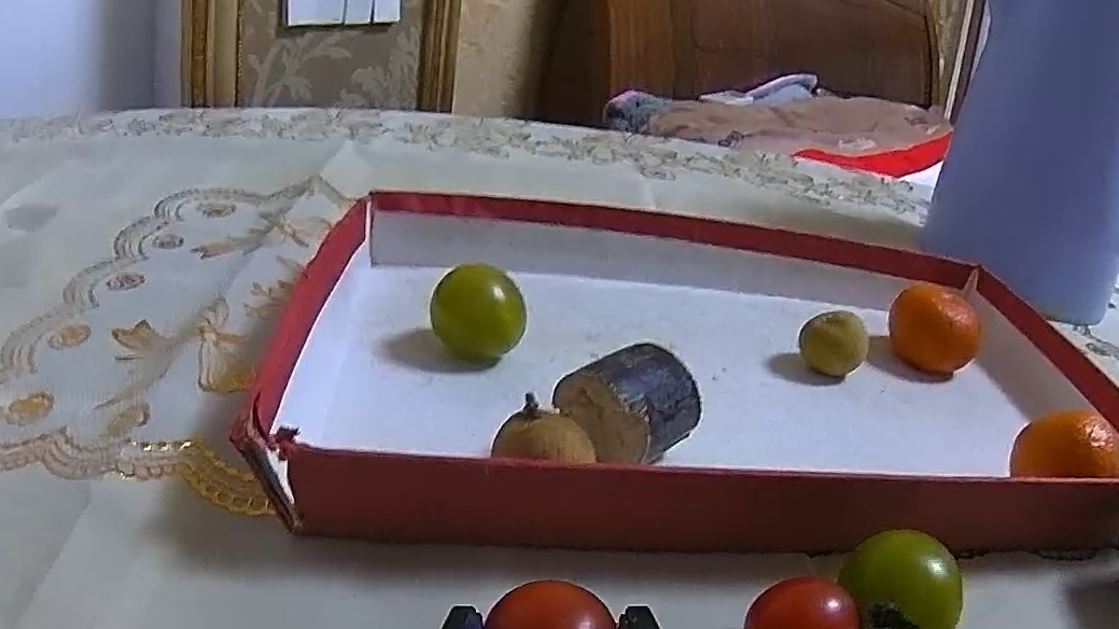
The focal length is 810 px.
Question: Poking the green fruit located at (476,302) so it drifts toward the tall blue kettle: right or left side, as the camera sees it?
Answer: left

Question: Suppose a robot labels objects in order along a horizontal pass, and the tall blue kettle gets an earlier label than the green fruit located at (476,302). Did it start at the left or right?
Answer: right

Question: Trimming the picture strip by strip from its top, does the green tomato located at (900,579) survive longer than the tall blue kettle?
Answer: yes

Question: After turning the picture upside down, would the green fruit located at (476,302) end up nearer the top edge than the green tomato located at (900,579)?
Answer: no

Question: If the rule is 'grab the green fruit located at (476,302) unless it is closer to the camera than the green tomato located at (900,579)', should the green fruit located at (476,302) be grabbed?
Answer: yes

